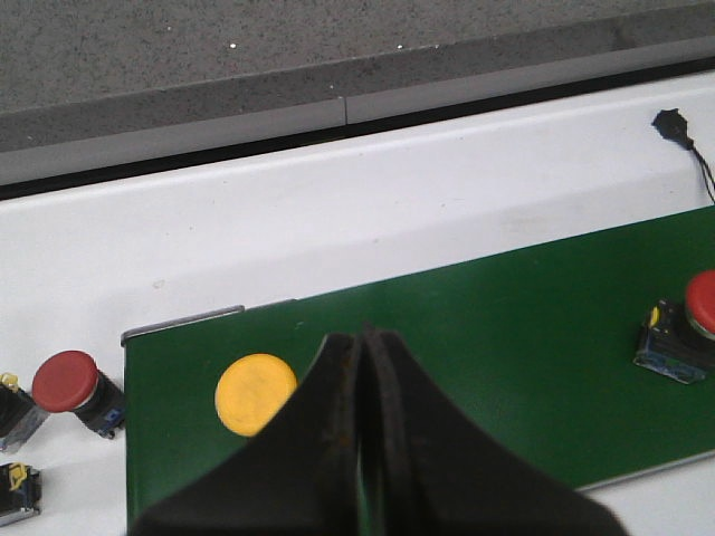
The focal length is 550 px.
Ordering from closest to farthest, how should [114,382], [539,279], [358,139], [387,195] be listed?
[539,279] < [114,382] < [387,195] < [358,139]

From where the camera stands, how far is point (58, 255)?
1.502 feet

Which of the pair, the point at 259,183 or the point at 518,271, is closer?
the point at 518,271

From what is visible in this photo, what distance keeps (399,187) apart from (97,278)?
0.858 feet

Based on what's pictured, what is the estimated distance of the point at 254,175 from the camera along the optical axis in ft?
1.624

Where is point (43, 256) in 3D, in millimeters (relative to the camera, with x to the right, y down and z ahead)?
(-261, 11, 458)

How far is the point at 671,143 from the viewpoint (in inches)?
19.57

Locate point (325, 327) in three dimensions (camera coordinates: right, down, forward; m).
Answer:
(-0.021, 0.053, 0.346)

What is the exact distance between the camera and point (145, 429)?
31.9 cm

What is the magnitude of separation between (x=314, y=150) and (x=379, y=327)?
0.221 metres

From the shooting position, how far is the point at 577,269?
1.182 ft

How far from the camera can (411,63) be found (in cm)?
44.7

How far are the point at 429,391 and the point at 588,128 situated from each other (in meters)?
0.482

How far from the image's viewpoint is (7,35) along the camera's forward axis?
457 millimetres

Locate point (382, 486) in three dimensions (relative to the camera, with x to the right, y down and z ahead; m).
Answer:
(0.004, 0.038, 0.087)

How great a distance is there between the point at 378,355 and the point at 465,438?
0.102 ft

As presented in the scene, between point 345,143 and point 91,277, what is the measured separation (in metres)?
0.246

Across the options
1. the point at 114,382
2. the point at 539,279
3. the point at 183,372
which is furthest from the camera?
the point at 114,382

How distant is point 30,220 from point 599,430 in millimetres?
466

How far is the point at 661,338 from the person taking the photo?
311 millimetres

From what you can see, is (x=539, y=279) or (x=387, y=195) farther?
(x=387, y=195)

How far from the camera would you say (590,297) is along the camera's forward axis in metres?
0.350

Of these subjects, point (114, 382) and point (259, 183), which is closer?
point (114, 382)
